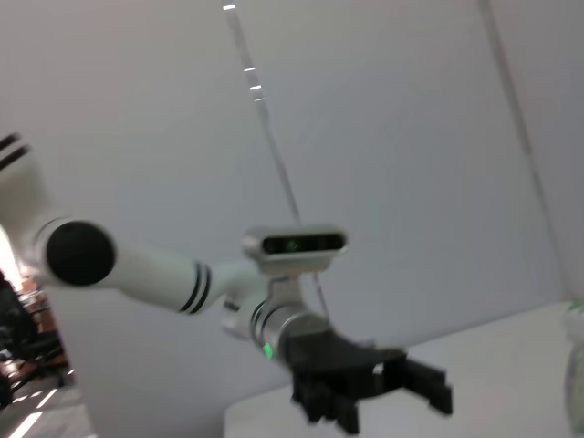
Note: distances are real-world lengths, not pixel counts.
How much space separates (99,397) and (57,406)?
8.936 feet

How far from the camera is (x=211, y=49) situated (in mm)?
842

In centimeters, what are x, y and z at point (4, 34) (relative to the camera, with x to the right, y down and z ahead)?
(-42.5, -26.9, 80.5)

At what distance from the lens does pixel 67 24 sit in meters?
0.816

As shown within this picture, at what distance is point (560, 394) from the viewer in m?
0.631

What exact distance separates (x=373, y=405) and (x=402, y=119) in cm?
43.5

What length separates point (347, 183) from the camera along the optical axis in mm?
884

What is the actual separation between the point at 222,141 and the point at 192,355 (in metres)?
0.339

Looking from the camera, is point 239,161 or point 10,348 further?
point 10,348

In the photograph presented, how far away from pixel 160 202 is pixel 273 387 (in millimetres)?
345

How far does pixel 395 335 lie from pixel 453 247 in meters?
0.174

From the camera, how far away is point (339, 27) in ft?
2.813

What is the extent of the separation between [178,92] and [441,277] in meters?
0.514

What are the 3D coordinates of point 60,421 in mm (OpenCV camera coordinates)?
(-1252, 1059, 2942)

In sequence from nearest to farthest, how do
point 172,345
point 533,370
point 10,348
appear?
1. point 533,370
2. point 172,345
3. point 10,348

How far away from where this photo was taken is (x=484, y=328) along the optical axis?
915mm

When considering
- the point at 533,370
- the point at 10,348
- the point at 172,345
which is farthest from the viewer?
the point at 10,348

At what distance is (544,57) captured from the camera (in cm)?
77.7

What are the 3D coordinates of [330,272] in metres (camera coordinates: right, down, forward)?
(0.053, 0.085, 0.899)

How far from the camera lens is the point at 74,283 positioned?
0.464 metres

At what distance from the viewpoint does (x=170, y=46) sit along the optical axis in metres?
0.836

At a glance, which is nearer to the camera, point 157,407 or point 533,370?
point 533,370

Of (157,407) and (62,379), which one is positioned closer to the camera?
(157,407)
